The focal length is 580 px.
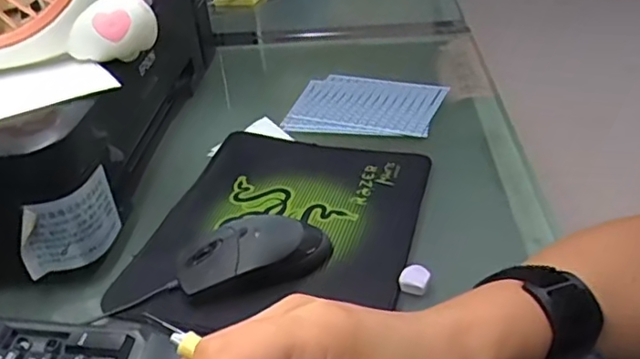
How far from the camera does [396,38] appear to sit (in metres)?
0.81

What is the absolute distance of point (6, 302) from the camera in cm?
43.8

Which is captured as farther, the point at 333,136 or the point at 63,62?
the point at 333,136

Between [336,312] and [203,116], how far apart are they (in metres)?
0.78

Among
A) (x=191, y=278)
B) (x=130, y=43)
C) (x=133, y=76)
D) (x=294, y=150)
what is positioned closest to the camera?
(x=191, y=278)

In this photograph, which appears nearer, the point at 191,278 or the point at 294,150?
the point at 191,278

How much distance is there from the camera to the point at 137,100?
531 mm

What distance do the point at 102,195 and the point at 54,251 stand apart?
0.175 ft

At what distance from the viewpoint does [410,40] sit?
80.9cm

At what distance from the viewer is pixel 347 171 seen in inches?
22.45

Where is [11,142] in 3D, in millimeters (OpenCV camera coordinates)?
(-204, -24, 382)

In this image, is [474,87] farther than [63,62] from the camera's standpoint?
Yes

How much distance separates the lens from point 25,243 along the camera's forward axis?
0.41 metres

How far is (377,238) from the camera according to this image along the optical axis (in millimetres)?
457

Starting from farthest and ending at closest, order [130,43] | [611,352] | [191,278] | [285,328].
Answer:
1. [130,43]
2. [191,278]
3. [611,352]
4. [285,328]

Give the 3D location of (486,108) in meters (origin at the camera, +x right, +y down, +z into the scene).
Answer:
(0.179, -0.076, 0.625)

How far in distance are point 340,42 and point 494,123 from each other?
0.975 feet

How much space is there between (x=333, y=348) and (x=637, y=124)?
1136 mm

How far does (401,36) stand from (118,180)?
48.3 cm

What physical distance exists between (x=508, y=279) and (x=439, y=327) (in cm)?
6.9

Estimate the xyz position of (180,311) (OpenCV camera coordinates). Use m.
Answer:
(-0.098, 0.093, 0.408)

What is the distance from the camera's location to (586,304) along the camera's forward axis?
0.29 m

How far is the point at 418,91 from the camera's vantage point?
657 millimetres
